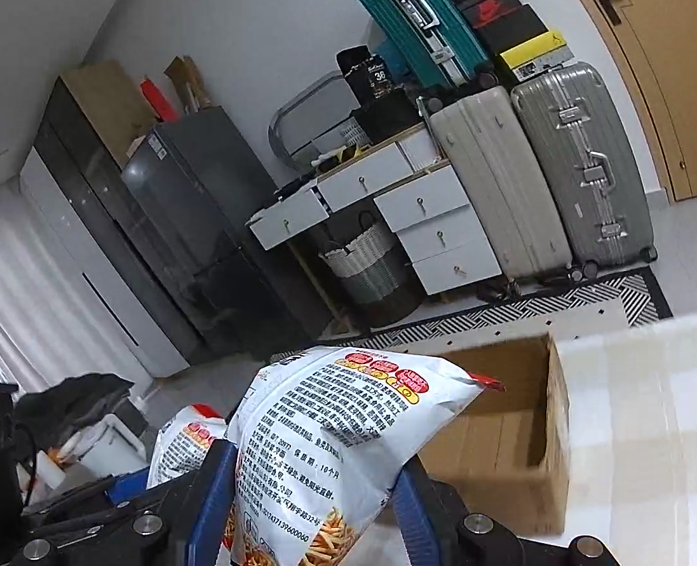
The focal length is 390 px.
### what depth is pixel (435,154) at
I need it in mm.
1488 millimetres.

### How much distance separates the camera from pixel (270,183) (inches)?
90.7 inches.

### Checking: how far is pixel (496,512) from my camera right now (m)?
0.265 metres.

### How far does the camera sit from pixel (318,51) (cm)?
181.5 centimetres.

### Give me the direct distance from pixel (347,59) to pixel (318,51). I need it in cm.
51.7 centimetres.

